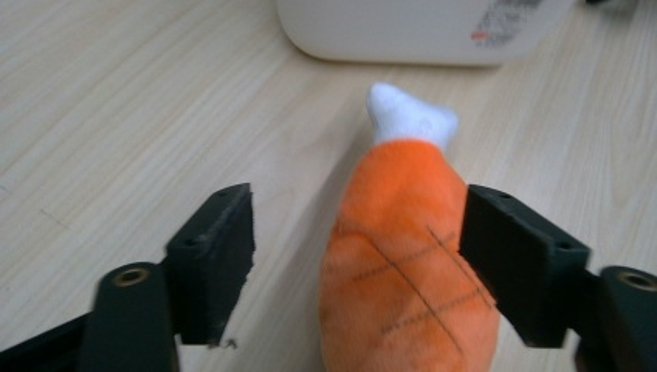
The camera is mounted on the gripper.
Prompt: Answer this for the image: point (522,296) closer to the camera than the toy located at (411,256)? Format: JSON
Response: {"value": true}

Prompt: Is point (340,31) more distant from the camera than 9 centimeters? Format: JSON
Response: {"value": true}

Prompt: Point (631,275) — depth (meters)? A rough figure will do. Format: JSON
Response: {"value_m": 0.06}

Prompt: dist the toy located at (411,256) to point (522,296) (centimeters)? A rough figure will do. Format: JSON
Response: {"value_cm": 5}

